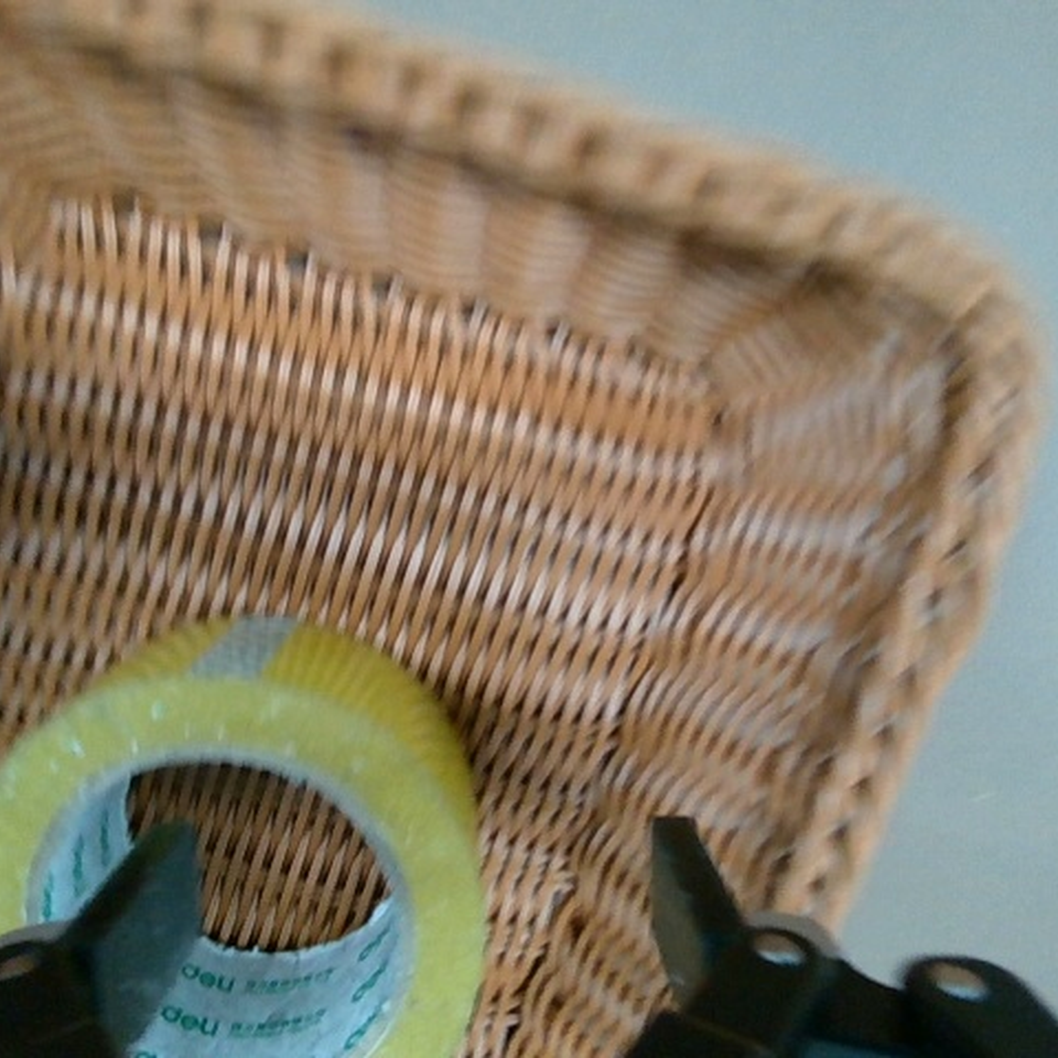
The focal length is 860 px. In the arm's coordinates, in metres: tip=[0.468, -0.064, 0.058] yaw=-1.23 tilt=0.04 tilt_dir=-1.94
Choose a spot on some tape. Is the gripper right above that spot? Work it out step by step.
Tape: at (415, 770)
Going straight down, the gripper lands at: (423, 833)
Gap right in the picture ≈ -0.002 m
Gap up in the picture ≈ 0.012 m
Picture right, in the arm's axes = (cos(yaw), sin(yaw)) = (cos(-1.23), sin(-1.23)) = (0.334, -0.942)
Picture up, in the arm's axes = (-sin(yaw), cos(yaw)) = (0.942, 0.334)
Move = gap right * picture right + gap up * picture up = -0.002 * (0.334, -0.942) + 0.012 * (0.942, 0.334) = (0.011, 0.006) m
Target = tip + move = (0.468, -0.064) + (0.011, 0.006) = (0.479, -0.058) m
Length of the move = sqrt(0.011^2 + 0.006^2) = 0.013 m
Lined up (within 0.02 m)? 0.013 < 0.02, so yes
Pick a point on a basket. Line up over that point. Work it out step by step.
Basket: at (433, 505)
Going straight down, the gripper lands at: (423, 833)
Gap right in the picture ≈ 0.003 m
Gap up in the picture ≈ 0.058 m
Picture right, in the arm's axes = (cos(yaw), sin(yaw)) = (cos(-1.23), sin(-1.23)) = (0.334, -0.942)
Picture up, in the arm's axes = (-sin(yaw), cos(yaw)) = (0.942, 0.334)
Move = gap right * picture right + gap up * picture up = 0.003 * (0.334, -0.942) + 0.058 * (0.942, 0.334) = (0.056, 0.017) m
Target = tip + move = (0.468, -0.064) + (0.056, 0.017) = (0.524, -0.047) m
Length of the move = sqrt(0.056^2 + 0.017^2) = 0.059 m
Lined up before moving (within 0.02 m)? 0.059 >= 0.02, so no
